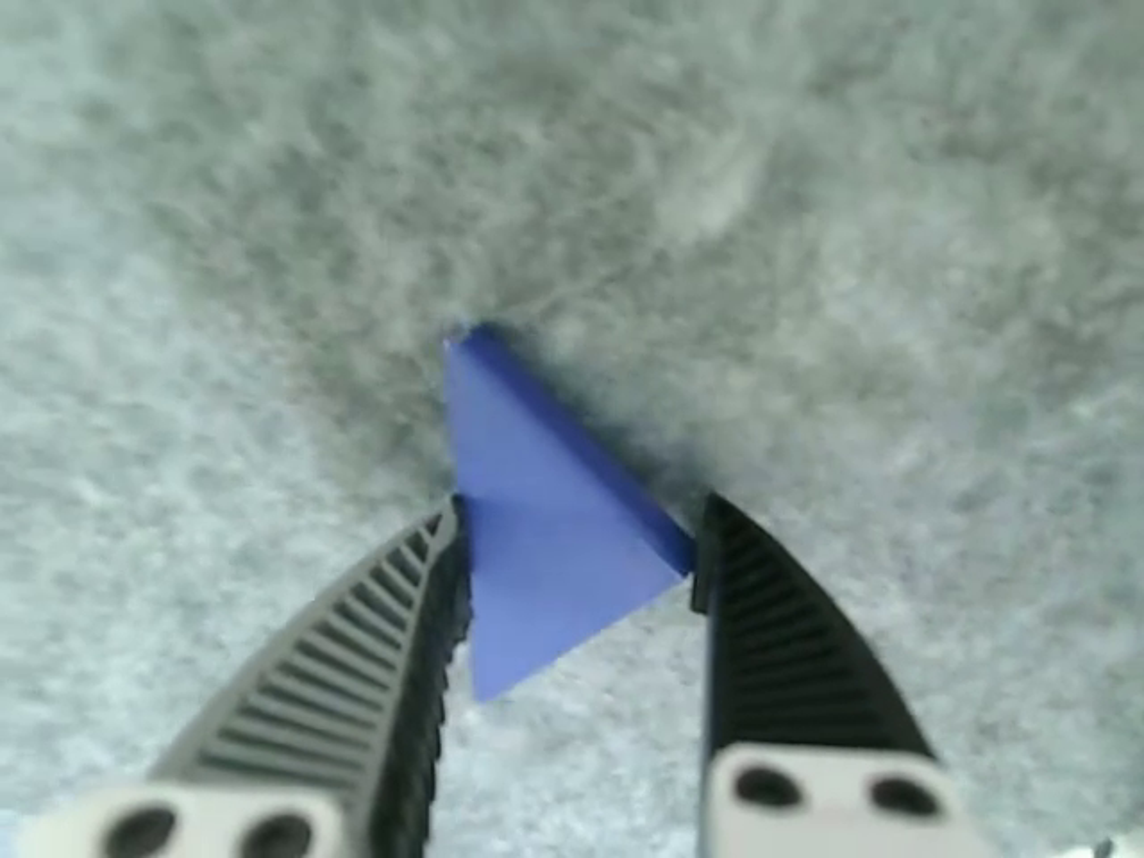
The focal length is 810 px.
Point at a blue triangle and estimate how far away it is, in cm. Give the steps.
Pixel: (549, 535)
Edges: (445, 397), (594, 633)
Size in pixels = √((594 − 445)² + (633 − 397)²) = 279 px
Real size ≈ 4.2 cm
Depth = focal length × real size / size in pixels = 810 × 4.2 / 279 = 12.2 cm
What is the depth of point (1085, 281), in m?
0.110
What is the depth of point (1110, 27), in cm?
9.5
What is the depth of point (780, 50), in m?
0.094
